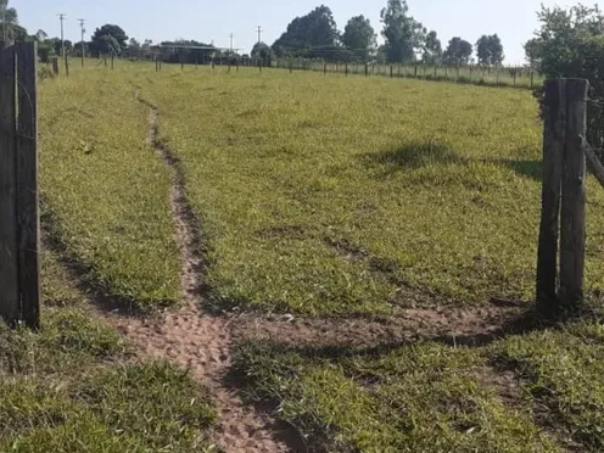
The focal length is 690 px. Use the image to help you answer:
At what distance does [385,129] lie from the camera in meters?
15.6

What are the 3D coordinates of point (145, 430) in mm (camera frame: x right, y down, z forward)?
(-798, 1030, 3563)

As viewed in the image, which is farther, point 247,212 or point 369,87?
point 369,87

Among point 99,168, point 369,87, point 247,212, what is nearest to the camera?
point 247,212

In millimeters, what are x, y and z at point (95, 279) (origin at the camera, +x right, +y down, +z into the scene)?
(-1732, 444, 5745)

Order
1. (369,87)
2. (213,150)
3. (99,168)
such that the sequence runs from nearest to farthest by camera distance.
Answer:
(99,168) < (213,150) < (369,87)

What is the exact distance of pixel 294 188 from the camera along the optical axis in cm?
978

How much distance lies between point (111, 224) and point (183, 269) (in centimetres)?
148

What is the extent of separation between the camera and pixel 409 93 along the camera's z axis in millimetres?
29691

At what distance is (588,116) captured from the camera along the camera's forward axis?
39.5 feet

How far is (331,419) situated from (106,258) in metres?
3.13

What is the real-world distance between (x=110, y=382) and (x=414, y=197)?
602 centimetres

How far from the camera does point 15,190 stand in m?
4.57

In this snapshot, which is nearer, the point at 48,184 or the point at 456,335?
the point at 456,335

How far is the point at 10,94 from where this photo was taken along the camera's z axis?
444cm

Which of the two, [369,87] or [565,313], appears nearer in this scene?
[565,313]

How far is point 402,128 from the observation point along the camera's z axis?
15828 millimetres

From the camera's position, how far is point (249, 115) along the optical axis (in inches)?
702

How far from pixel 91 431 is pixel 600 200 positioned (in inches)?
310

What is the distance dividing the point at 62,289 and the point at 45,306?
0.41 meters

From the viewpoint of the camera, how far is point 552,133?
5.19 meters

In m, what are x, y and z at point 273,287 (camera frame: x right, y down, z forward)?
(-0.24, 0.50, 5.79)

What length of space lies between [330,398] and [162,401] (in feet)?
3.09
